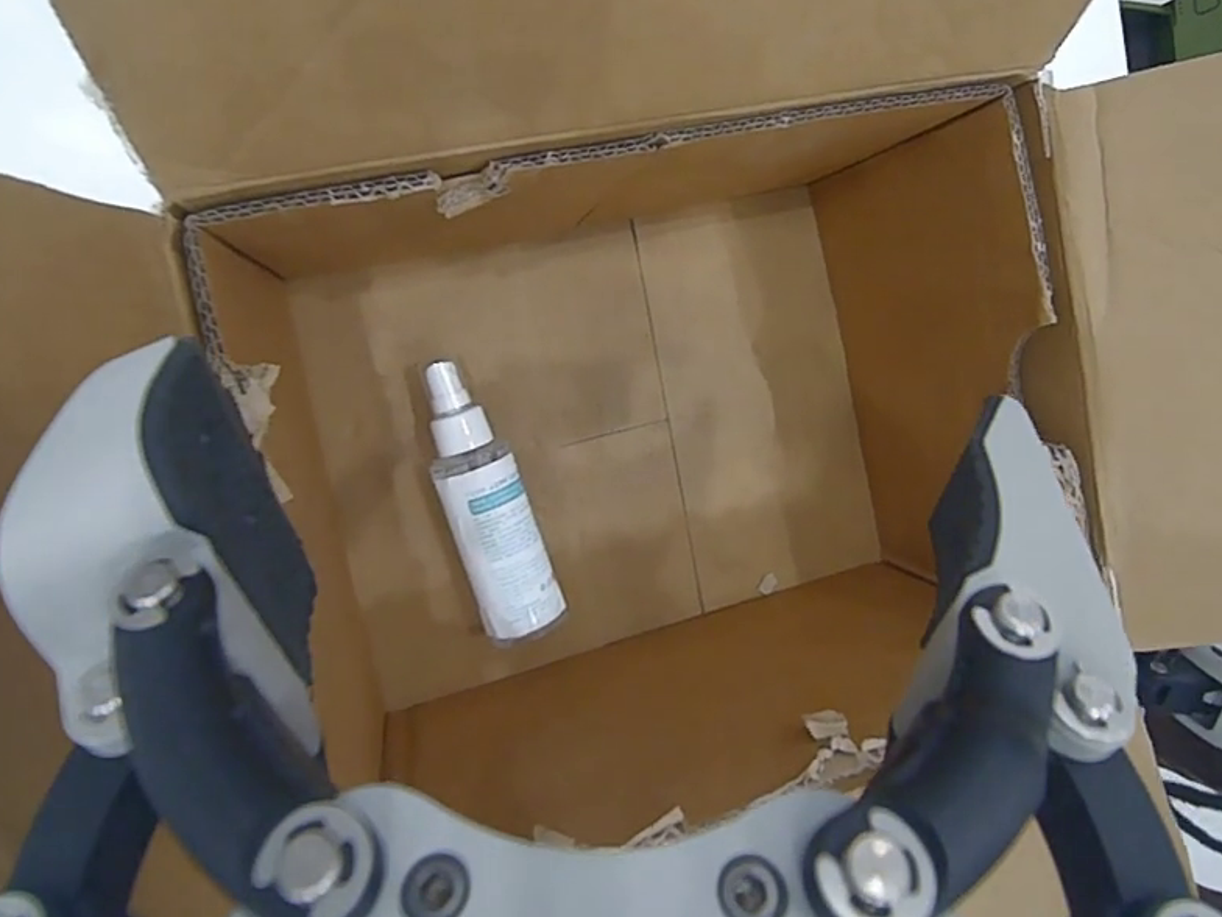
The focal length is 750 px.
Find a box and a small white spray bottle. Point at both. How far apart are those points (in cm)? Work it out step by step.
Box: at (588, 24), depth: about 19.7 cm
Small white spray bottle: at (477, 481), depth: about 34.4 cm
Offset in the image plane: about 15.4 cm
Depth offset = 34.4 - 19.7 = 14.7 cm
Straight-line distance = sqrt(offset in the image plane^2 + depth offset^2) = sqrt(15.4^2 + 14.7^2) = 21.3 cm
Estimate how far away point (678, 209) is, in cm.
40.2
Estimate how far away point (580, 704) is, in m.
0.34
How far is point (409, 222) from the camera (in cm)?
27.1
